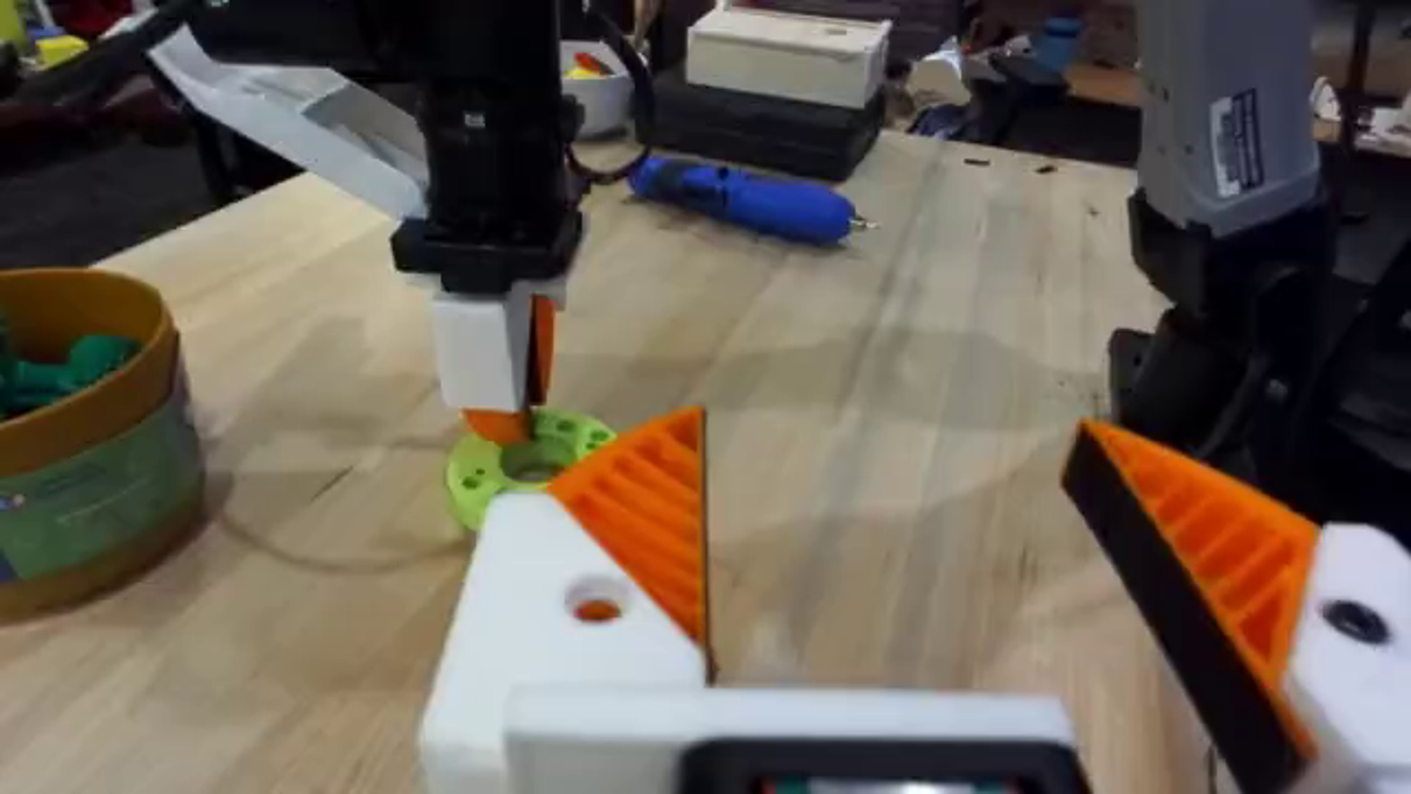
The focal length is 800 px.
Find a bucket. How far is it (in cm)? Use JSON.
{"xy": [89, 444], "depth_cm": 30.9}
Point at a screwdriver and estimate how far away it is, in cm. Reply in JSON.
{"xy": [739, 201], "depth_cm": 66.8}
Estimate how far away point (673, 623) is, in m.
0.132
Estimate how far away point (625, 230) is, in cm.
67.5
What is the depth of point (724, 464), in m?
0.437
